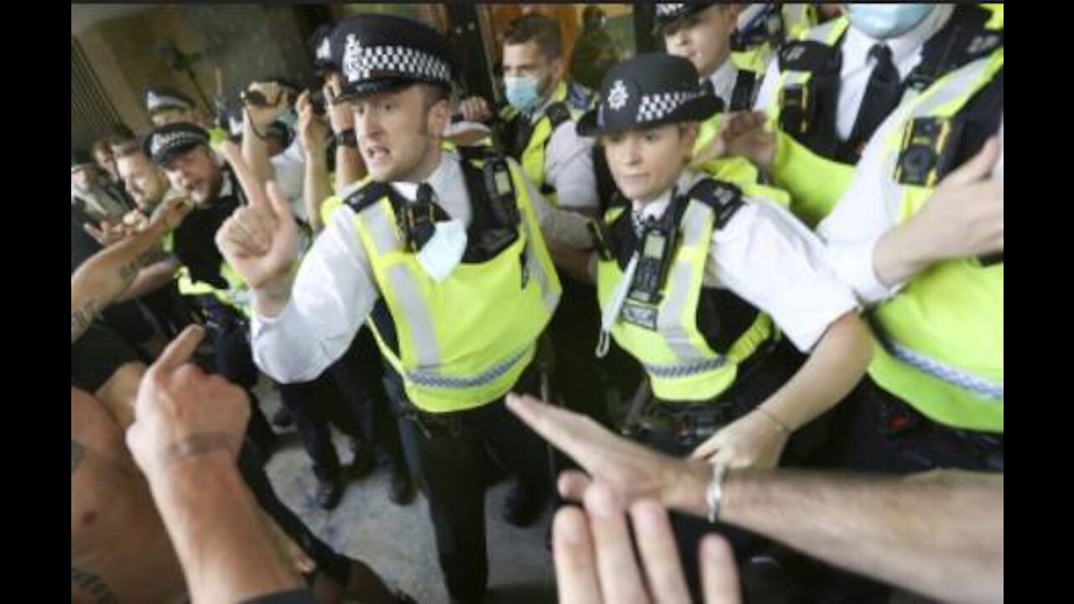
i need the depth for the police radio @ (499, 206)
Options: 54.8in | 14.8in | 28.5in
54.8in
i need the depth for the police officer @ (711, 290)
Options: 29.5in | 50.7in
50.7in
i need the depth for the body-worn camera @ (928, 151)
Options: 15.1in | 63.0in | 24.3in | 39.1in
39.1in
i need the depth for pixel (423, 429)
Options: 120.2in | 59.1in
59.1in
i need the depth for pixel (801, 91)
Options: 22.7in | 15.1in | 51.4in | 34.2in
51.4in
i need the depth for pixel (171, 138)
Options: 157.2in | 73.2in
73.2in
